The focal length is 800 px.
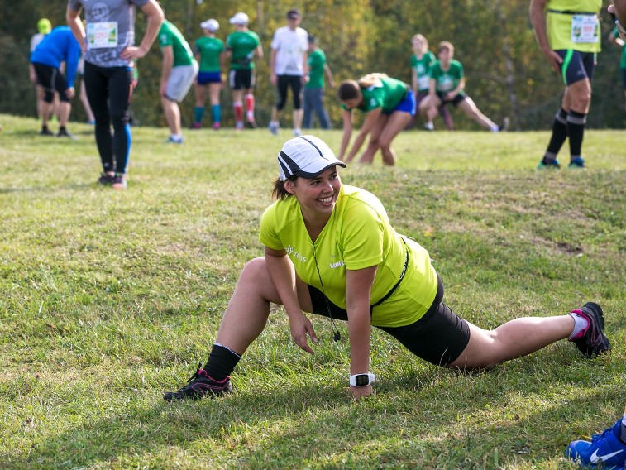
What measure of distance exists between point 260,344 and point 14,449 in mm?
1564

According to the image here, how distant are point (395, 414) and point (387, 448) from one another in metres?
0.37

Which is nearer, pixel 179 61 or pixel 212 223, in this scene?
pixel 212 223

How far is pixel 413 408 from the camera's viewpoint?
349 centimetres

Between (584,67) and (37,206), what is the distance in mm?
5552

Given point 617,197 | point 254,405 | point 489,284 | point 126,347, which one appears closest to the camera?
point 254,405

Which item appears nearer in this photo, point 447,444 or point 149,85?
point 447,444

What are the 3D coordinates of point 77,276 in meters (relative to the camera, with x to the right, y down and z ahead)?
(-1.61, 0.29, 5.46)

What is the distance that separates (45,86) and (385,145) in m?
6.94

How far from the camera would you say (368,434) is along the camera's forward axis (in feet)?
10.6

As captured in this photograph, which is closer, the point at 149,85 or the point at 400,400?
the point at 400,400

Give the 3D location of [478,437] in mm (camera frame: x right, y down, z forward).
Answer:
(641, 783, 3103)

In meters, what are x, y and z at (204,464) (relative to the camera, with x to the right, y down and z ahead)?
(-0.42, 0.88, 3.06)

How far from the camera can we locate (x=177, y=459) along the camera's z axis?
123 inches

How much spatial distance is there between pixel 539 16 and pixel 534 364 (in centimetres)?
493

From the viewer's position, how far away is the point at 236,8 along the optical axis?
109ft

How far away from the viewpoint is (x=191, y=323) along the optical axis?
4888mm

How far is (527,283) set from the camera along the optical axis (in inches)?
226

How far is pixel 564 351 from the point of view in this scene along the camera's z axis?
422 centimetres

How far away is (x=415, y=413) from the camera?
11.3ft

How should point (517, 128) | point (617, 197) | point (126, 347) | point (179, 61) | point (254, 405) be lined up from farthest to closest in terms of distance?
point (517, 128) → point (179, 61) → point (617, 197) → point (126, 347) → point (254, 405)

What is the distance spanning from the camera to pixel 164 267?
18.5ft

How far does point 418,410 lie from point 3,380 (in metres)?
2.16
